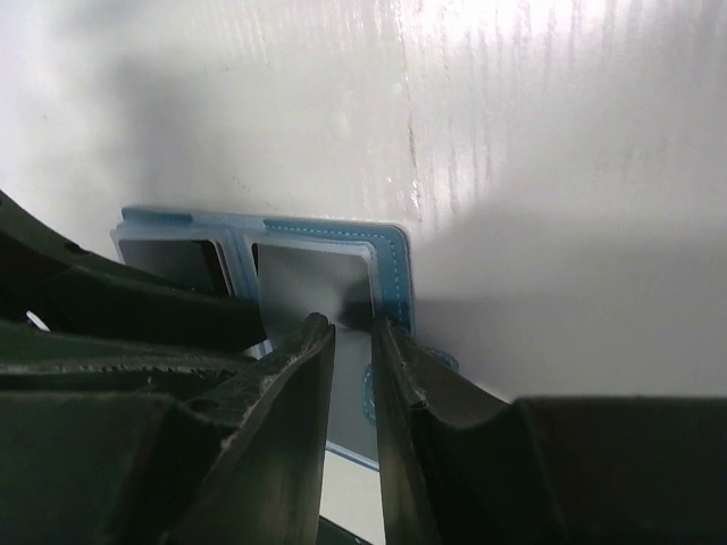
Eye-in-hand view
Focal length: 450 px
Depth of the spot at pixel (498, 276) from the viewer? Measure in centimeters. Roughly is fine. 13 cm
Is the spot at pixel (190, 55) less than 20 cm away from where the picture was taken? yes
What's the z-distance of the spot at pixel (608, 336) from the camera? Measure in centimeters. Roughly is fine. 12 cm
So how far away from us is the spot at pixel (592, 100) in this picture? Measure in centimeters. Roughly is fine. 10 cm
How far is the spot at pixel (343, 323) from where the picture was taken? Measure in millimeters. 161 mm
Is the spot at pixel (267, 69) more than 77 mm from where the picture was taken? yes
